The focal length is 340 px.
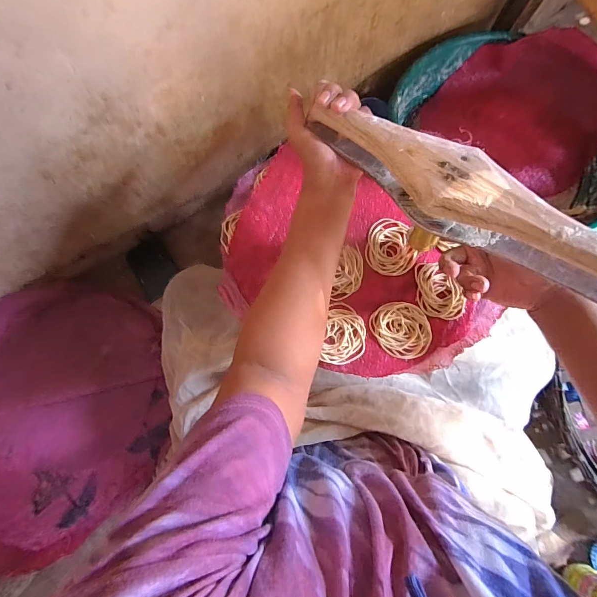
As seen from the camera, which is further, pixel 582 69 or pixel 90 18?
pixel 582 69

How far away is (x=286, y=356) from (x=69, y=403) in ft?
1.805

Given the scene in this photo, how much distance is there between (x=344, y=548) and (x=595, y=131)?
84.6 cm

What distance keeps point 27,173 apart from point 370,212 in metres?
0.469

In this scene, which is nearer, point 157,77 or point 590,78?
point 157,77

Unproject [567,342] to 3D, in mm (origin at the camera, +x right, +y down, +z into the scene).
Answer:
(272, 42, 363)

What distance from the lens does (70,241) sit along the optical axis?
61.8 centimetres

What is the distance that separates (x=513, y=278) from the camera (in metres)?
0.379

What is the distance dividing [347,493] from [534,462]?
0.420 meters

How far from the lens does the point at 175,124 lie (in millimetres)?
501

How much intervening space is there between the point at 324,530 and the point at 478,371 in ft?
1.259

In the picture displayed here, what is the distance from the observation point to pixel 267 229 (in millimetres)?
461

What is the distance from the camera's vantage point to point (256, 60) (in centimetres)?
47.6

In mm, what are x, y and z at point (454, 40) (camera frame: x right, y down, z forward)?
(311, -517, 647)

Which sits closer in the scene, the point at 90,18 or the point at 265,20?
the point at 90,18

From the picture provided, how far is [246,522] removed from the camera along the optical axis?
21.9 centimetres

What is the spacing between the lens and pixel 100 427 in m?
0.675

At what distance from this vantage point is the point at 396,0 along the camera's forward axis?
520 mm

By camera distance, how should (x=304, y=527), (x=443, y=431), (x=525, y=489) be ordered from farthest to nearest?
(x=525, y=489), (x=443, y=431), (x=304, y=527)

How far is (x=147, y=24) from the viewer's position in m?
0.352

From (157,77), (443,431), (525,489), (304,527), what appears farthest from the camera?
(525,489)

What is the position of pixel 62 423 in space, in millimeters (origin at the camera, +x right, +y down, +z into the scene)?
(-449, 233, 669)

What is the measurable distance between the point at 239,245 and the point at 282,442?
0.258 m
